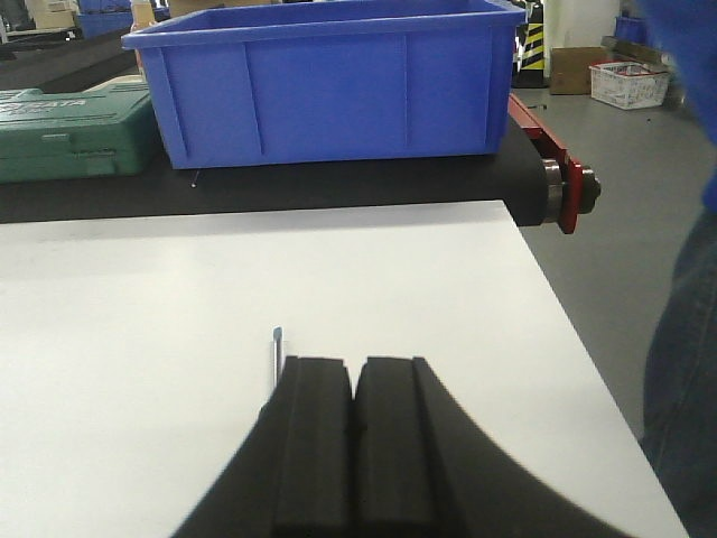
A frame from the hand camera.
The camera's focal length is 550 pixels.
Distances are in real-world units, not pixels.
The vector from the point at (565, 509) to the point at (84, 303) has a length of 22.0 inches.
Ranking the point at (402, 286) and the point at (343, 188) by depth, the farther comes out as the point at (343, 188).
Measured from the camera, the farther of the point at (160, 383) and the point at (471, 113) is the point at (471, 113).
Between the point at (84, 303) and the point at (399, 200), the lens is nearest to the point at (84, 303).
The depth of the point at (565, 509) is 2.8 inches.
